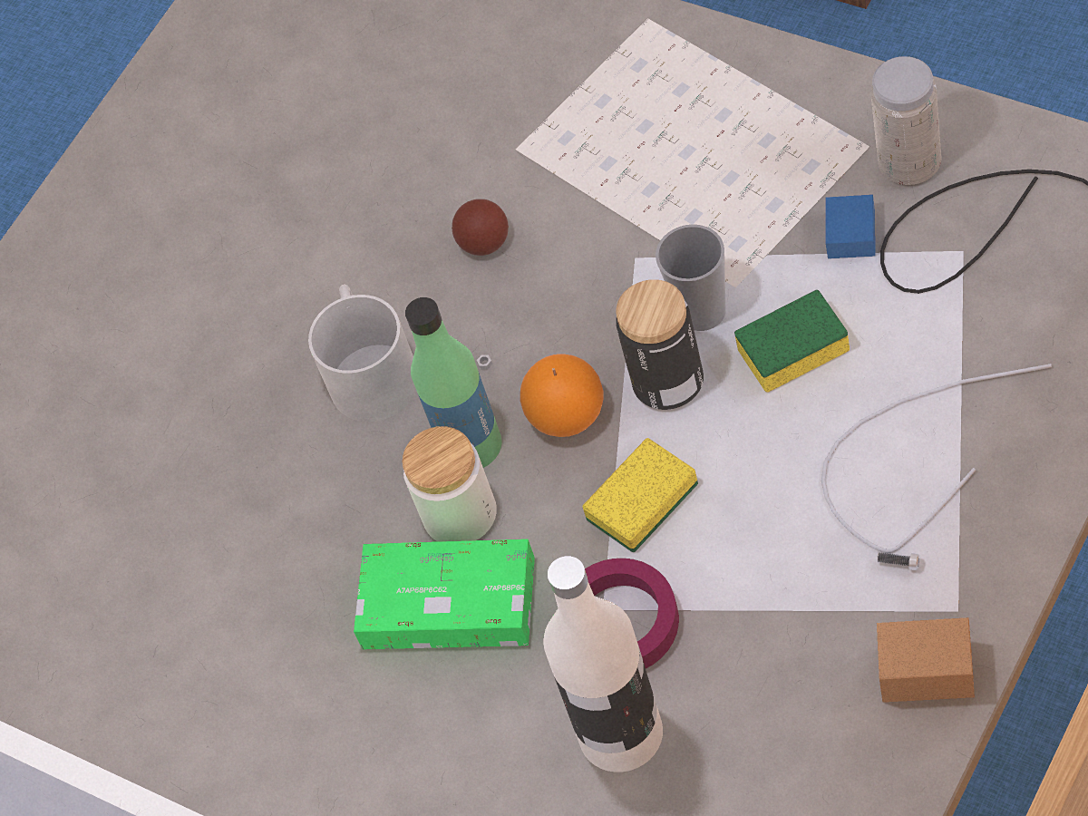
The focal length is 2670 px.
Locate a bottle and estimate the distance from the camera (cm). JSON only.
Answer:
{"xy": [600, 673], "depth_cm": 220.6}

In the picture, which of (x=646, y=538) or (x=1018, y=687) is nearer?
(x=646, y=538)

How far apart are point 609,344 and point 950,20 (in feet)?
4.96

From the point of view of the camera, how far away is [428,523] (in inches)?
98.00

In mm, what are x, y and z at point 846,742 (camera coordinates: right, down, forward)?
(265, 293, 2342)

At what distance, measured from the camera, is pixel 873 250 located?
2.60 metres

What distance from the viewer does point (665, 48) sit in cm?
279.1

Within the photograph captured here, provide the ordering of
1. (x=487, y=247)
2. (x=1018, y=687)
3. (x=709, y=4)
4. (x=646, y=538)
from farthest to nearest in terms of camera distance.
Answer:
(x=709, y=4) → (x=1018, y=687) → (x=487, y=247) → (x=646, y=538)

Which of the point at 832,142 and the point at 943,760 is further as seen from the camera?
the point at 832,142

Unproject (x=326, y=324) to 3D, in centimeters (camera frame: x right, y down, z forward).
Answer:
(-21.0, -8.1, 259.0)

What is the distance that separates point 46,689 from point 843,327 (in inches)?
32.45

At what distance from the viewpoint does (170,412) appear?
2653 mm

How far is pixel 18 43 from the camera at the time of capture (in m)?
4.22

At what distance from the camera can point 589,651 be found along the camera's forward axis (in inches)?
86.31

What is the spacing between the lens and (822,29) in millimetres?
3959

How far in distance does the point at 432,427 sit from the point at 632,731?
380 millimetres

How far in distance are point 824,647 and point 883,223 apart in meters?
0.47

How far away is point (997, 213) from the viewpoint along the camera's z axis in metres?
2.61
